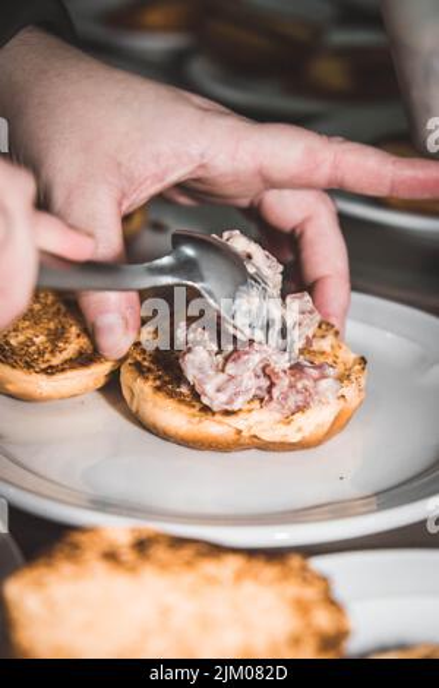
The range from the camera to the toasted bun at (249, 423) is 57.9 centimeters.
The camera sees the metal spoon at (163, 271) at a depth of 57.3 centimeters.
